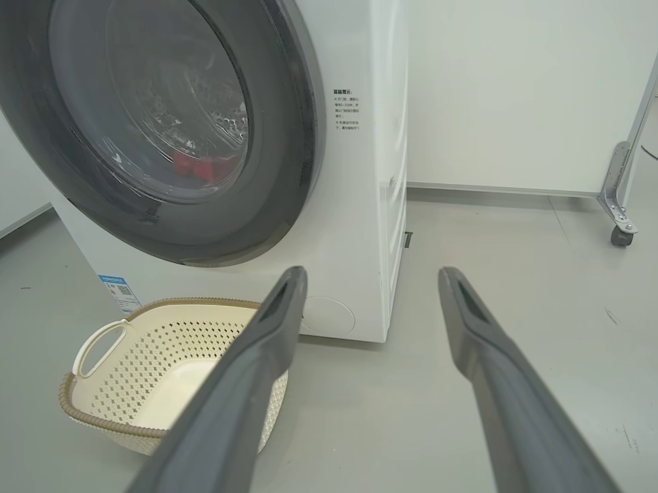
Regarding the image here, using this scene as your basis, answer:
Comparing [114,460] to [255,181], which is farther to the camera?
[114,460]

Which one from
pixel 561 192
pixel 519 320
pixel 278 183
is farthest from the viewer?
pixel 561 192

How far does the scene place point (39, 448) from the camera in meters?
0.535

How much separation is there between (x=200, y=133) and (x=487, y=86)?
0.679 metres

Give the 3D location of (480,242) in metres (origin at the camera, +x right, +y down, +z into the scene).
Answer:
(0.397, -0.012, 0.854)

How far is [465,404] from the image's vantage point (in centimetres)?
51.2

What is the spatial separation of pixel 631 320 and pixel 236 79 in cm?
80.7

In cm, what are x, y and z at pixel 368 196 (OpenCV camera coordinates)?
(5.0, -6.3, 42.3)

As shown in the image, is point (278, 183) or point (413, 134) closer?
point (278, 183)

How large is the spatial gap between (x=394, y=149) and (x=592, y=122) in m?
0.636

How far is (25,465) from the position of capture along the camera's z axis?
514 millimetres

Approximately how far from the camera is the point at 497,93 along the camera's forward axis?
79.0cm

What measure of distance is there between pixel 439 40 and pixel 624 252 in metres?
0.689

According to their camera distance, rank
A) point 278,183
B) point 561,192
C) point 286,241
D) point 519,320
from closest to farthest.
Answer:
point 278,183 < point 286,241 < point 519,320 < point 561,192

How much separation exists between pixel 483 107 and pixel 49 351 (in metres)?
1.116

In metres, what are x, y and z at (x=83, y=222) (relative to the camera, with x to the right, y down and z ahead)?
(-0.410, -0.040, 0.589)

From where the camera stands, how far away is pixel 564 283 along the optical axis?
0.702m

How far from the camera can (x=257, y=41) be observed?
321mm

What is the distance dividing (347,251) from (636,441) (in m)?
0.496

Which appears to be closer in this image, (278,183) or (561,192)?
(278,183)

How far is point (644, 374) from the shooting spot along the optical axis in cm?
50.8

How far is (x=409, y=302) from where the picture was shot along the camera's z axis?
706mm

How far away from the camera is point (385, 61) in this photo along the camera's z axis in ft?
1.206
